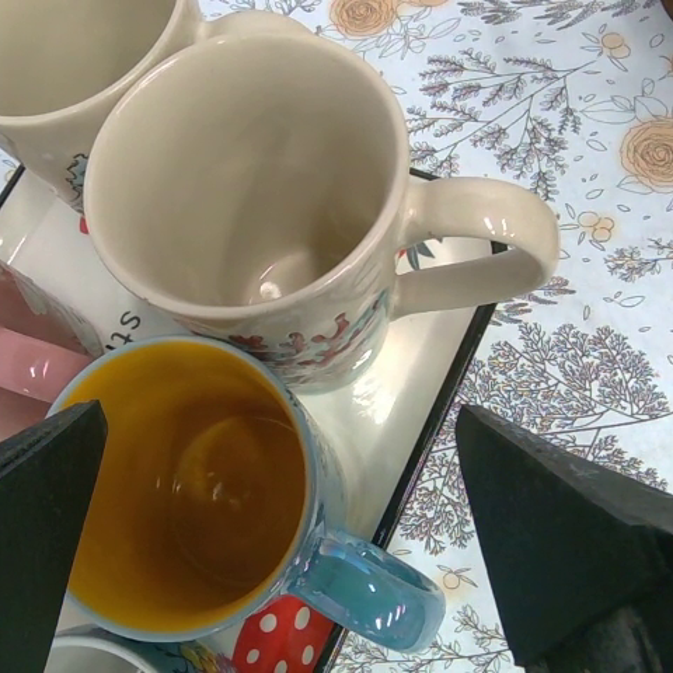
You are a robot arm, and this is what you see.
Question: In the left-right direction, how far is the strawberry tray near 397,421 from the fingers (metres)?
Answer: Approximately 0.052 m to the right.

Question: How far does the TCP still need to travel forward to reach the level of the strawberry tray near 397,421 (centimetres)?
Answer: 6.7 cm or so.

